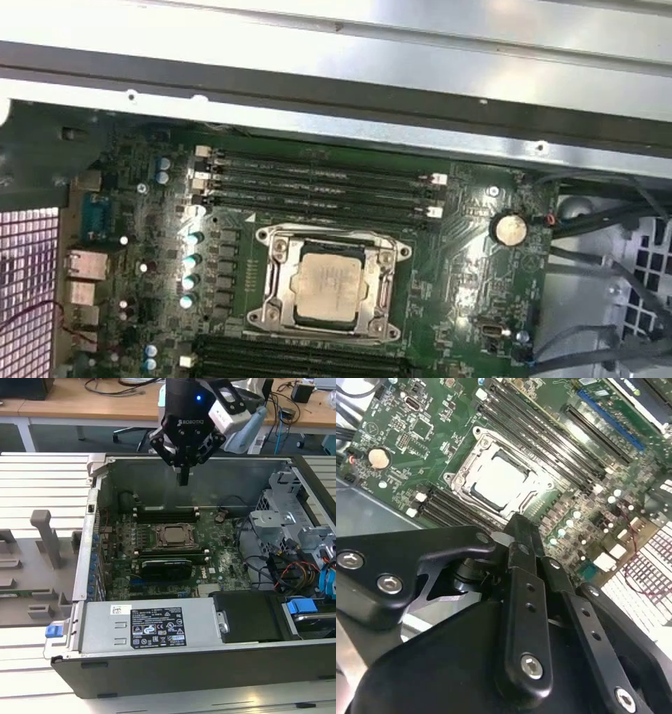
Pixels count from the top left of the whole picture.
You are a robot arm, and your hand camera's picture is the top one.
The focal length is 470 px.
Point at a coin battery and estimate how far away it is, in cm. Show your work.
Position in the image: (510, 226)
Edge pixels: (488, 228), (527, 228)
Size in the image = 527 - 488 = 39 px
True size ≈ 2.4 cm
Distance = focal length × true size / size in the image = 470 × 2.4 / 39 = 28.9 cm
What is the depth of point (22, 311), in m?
0.248
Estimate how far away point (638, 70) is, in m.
0.157
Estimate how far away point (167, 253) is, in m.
0.314
